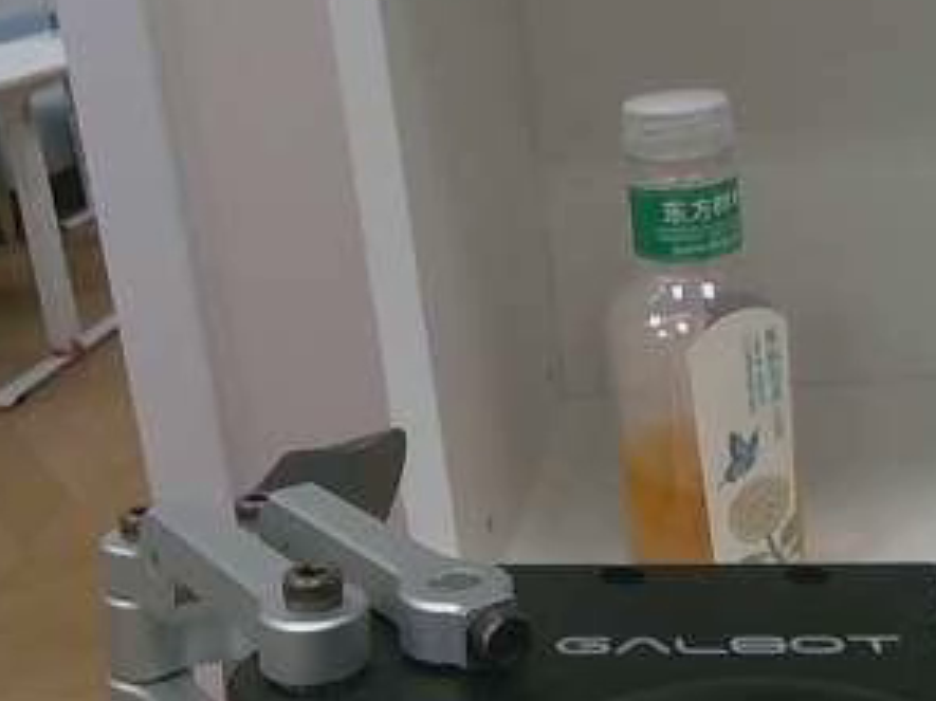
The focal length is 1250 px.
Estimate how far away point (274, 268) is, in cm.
72.2
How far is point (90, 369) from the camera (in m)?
2.896
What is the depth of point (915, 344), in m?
0.678
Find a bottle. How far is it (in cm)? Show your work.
Pixel: (693, 340)
Opposite edges: (606, 334), (786, 321)
Apparent span = sqrt((786 - 606)**2 + (334 - 321)**2) = 180 px
True span ~ 6.8 cm
Distance = focal length * true span / apparent span = 1250 * 6.8 / 180 = 47.2 cm
